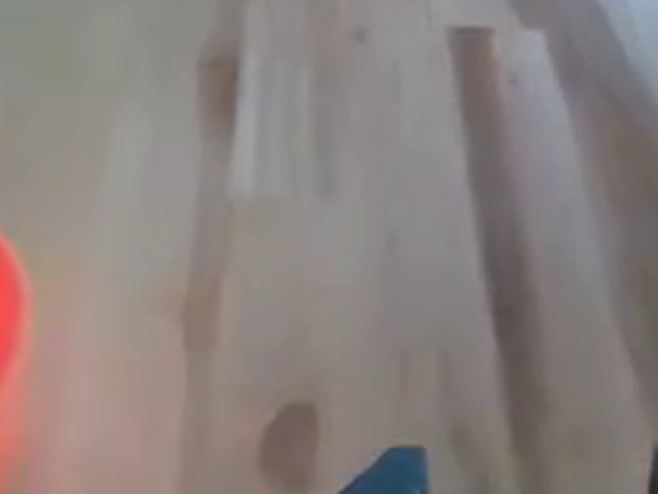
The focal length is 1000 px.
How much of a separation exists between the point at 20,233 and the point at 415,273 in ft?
0.437

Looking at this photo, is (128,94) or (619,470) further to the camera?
(128,94)

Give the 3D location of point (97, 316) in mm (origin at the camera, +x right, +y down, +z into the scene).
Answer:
(-72, 22, 326)

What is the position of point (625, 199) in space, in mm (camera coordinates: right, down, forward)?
(112, -18, 369)

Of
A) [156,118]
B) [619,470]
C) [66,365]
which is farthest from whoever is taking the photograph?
[156,118]

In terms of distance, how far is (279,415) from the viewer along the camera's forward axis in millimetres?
299

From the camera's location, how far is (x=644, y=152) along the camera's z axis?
389 mm

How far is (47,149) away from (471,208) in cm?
15.5

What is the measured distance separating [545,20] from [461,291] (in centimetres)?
17.8

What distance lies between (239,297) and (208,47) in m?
0.142

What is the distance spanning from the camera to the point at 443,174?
0.377m

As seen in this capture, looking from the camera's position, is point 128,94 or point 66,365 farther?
point 128,94

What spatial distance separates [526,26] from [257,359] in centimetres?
22.3

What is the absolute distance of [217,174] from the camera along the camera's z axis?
1.228 feet

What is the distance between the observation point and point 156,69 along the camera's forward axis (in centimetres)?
42.0

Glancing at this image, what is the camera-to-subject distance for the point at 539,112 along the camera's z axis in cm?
40.7

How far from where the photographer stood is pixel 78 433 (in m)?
0.294

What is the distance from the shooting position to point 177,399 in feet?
0.992

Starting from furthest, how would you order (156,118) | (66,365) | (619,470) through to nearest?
(156,118), (66,365), (619,470)

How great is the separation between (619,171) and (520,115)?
48 mm

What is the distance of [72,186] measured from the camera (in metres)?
0.369

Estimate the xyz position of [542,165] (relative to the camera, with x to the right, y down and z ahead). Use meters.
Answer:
(0.083, -0.032, 0.383)
